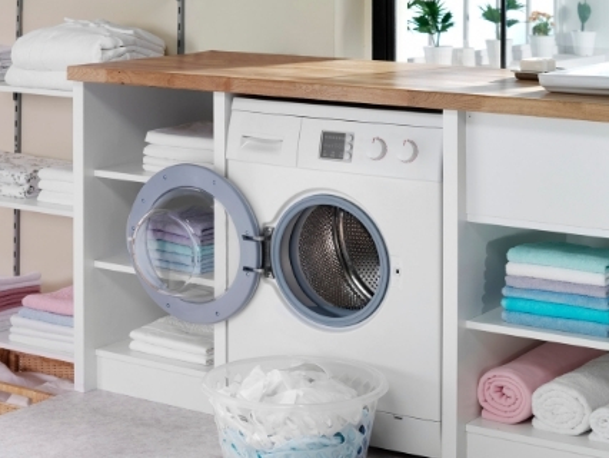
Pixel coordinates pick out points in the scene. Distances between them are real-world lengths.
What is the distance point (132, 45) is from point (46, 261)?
1056 millimetres

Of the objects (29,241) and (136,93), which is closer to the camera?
(136,93)

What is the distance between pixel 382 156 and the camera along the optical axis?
3024 millimetres

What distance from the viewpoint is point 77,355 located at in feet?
12.0

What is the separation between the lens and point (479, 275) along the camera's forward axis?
3039mm

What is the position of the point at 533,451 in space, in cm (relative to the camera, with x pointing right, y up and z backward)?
(54, -52, -294)

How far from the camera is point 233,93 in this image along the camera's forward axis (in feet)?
10.9

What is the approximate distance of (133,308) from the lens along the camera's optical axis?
12.5 ft

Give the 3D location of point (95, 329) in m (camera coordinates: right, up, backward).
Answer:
(-0.62, -0.30, -3.69)

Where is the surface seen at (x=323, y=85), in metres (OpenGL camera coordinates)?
(0.05, 0.35, -3.05)

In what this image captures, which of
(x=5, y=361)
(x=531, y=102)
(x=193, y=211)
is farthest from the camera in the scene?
(x=5, y=361)

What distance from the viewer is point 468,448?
120 inches

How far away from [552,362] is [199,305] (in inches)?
37.4

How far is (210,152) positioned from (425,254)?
765 millimetres

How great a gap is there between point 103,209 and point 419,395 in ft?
3.80

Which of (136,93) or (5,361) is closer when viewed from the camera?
(136,93)

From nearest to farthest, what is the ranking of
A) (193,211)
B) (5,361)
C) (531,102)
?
(531,102) < (193,211) < (5,361)

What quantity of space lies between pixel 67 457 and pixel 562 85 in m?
1.50

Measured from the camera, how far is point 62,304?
3.99m

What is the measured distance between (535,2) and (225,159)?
1.07m

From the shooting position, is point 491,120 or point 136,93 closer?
point 491,120

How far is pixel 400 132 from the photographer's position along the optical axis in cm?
300

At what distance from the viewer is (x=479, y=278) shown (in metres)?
3.04
